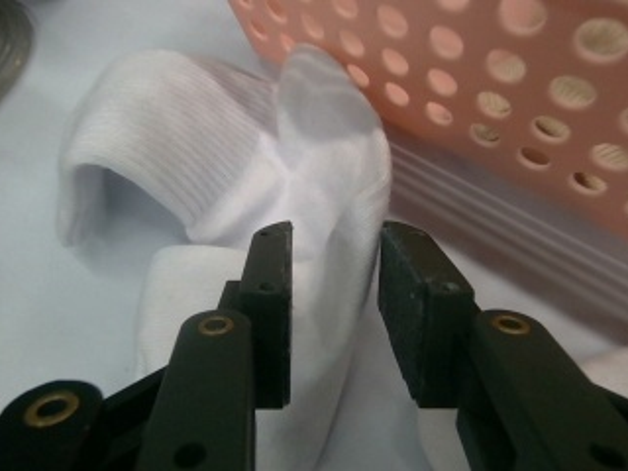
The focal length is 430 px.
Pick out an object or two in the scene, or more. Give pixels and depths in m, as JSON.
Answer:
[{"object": "white sock", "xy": [212, 167], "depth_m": 0.143}]

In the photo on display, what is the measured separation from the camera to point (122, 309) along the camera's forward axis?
156mm

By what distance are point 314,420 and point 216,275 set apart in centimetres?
5.1

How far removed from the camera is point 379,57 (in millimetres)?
124

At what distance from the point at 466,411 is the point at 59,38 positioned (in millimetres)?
244

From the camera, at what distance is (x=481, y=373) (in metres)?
0.067

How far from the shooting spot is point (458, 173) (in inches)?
5.83

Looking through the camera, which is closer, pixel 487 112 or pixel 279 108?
pixel 487 112

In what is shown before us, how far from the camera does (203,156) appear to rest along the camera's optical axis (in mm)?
146

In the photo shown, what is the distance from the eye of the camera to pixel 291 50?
0.460 ft

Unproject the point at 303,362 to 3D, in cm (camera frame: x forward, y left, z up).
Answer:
(10.5, 0.3, -3.1)

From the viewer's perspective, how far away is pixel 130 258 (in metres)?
0.162

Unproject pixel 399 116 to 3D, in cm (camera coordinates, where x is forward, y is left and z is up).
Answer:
(14.8, -2.9, 4.1)

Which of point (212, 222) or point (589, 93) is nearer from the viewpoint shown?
point (589, 93)

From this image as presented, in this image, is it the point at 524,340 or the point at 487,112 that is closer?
the point at 524,340

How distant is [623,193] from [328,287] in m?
0.079

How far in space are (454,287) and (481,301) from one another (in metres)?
0.065

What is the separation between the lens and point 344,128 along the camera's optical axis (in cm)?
12.0
